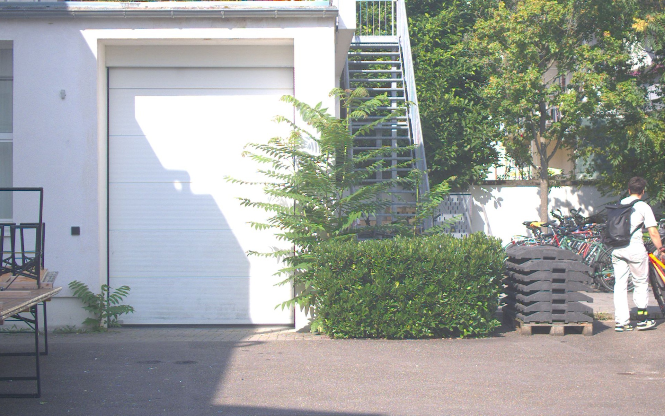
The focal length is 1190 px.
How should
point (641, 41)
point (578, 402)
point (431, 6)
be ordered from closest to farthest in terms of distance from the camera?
point (578, 402)
point (641, 41)
point (431, 6)

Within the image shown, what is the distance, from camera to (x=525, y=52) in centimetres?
2106

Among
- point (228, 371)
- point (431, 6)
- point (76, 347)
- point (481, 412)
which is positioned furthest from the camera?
point (431, 6)

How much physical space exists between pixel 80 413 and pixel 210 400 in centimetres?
101

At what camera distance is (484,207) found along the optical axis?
26.2m

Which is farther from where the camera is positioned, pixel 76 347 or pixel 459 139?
pixel 459 139

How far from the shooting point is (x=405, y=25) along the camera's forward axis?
25.9 m

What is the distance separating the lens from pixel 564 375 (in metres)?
10.8

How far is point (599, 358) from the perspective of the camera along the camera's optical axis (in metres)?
11.8

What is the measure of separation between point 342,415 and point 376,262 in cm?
452

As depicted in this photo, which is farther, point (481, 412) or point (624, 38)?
point (624, 38)

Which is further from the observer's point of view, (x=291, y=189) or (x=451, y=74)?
(x=451, y=74)

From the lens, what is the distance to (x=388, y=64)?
22.4 metres

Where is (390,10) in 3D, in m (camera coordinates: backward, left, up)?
(-25.89, -1.32, 4.18)

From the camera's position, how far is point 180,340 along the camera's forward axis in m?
13.3

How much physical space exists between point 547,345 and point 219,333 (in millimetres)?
4290

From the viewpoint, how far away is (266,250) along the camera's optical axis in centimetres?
1552

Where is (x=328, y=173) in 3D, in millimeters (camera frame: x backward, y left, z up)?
(-14643, 25, 367)

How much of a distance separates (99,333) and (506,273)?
5.04 m

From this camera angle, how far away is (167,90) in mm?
15488

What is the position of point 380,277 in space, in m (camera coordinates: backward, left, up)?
(-12.87, -0.54, -0.79)

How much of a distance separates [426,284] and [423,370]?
212 cm

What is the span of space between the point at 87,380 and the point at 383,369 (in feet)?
8.68
